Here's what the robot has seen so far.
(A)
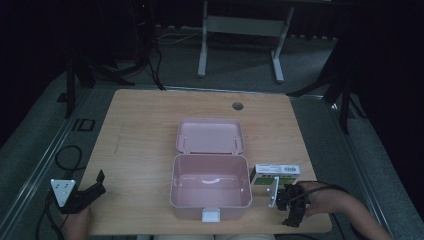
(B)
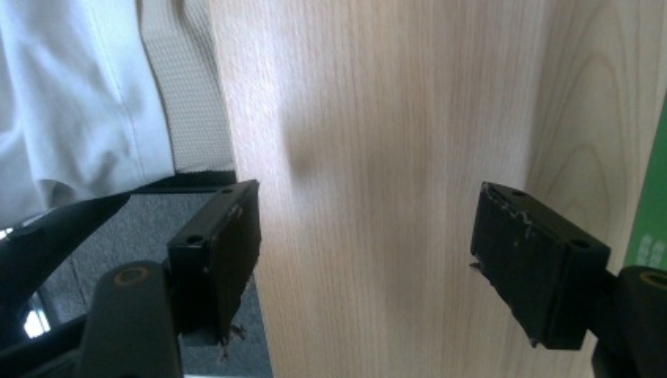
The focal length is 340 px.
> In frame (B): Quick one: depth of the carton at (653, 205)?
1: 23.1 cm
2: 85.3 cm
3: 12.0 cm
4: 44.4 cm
3
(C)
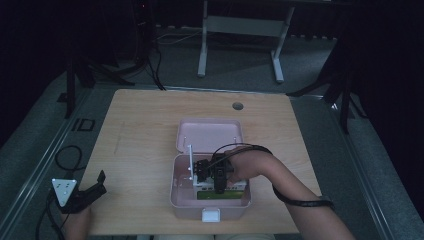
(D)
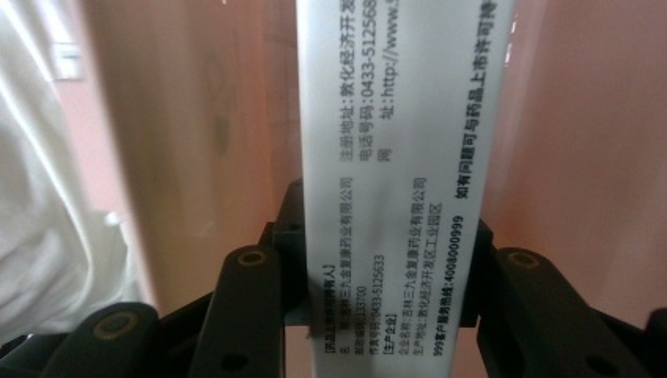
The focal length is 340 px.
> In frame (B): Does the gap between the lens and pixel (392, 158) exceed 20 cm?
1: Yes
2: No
2
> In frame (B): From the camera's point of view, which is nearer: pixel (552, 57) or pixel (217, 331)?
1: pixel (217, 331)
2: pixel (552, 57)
1
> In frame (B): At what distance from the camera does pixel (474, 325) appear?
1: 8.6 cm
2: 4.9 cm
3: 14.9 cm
3
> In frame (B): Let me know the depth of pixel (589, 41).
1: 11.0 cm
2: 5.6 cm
1
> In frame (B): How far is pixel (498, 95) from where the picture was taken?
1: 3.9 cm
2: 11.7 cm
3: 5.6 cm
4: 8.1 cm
2
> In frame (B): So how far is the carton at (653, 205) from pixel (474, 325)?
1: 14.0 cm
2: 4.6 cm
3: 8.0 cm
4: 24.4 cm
3
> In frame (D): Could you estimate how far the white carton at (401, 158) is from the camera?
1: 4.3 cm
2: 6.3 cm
2
